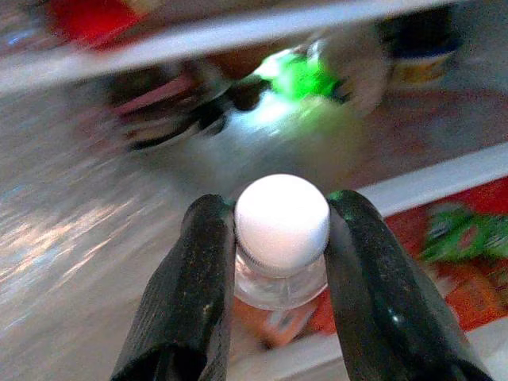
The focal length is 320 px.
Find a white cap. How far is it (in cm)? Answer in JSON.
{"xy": [281, 210], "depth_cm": 8.9}
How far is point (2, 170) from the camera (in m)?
0.124
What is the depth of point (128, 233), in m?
0.148
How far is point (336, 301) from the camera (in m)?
0.084
